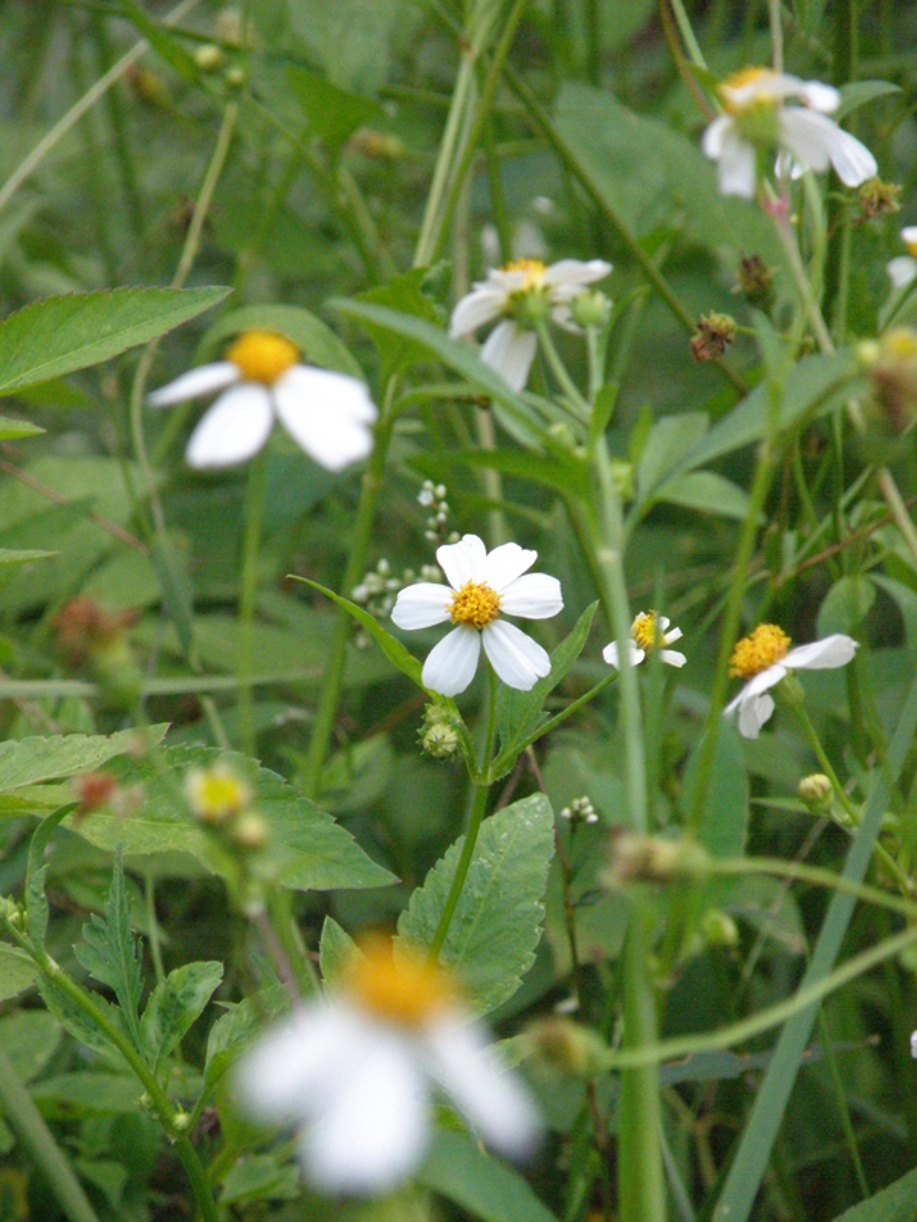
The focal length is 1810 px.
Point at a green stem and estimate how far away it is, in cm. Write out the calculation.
Location: (347, 587)
Opposite edges: (307, 795), (393, 379)
Size in pixels = sqrt((393 - 307)**2 + (795 - 379)**2) = 425 px
Physical size ~ 7.9 cm
Depth = focal length * physical size / size in pixels = 1810 * 7.9 / 425 = 33.6 cm
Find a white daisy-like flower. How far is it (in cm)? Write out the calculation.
Location: (382, 1074)
Opposite edges: (236, 1080), (511, 1074)
Size in pixels = sqrt((511 - 236)**2 + (1080 - 1074)**2) = 275 px
Physical size ~ 2.7 cm
Depth = focal length * physical size / size in pixels = 1810 * 2.7 / 275 = 17.8 cm
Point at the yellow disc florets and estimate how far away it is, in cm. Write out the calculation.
Location: (398, 986)
Opposite edges: (350, 966), (451, 1005)
Size in pixels = sqrt((451 - 350)**2 + (1005 - 966)**2) = 108 px
Physical size ~ 1.1 cm
Depth = focal length * physical size / size in pixels = 1810 * 1.1 / 108 = 18.4 cm
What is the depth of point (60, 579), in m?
0.442
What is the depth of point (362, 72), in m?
0.413
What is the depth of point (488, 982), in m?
0.255
